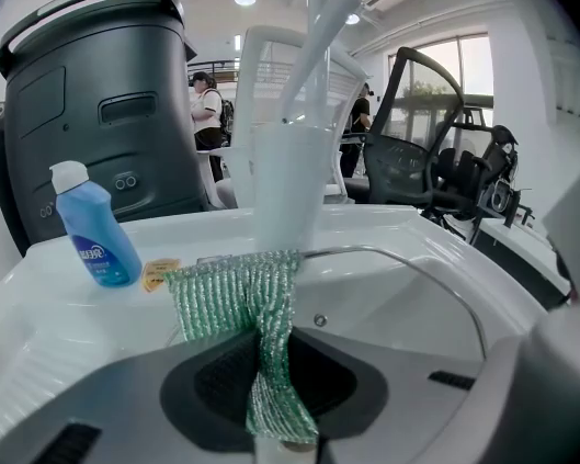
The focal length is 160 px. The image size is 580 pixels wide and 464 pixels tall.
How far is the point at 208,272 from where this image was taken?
98mm

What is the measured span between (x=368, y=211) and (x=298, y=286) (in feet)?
0.562

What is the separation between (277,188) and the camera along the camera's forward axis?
0.350ft

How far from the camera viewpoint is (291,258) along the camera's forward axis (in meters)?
0.110

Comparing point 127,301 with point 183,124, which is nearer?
point 127,301

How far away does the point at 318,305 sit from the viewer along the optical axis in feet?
0.471

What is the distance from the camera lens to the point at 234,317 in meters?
0.093

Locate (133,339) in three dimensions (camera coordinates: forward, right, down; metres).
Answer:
(0.095, -0.147, 0.100)

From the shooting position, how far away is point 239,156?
17.34 inches

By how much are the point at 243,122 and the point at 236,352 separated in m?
0.501

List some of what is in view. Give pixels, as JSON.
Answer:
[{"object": "green mesh scrubber", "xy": [240, 298]}]

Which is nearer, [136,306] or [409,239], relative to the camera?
[136,306]

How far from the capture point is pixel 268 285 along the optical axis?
10.1 centimetres

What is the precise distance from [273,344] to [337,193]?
2.143ft

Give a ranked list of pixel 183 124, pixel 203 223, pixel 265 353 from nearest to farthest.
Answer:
pixel 265 353
pixel 203 223
pixel 183 124

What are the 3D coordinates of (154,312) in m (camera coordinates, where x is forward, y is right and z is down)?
(0.098, -0.110, 0.064)

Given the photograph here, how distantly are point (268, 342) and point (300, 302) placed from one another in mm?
53

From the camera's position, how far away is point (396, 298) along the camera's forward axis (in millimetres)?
178
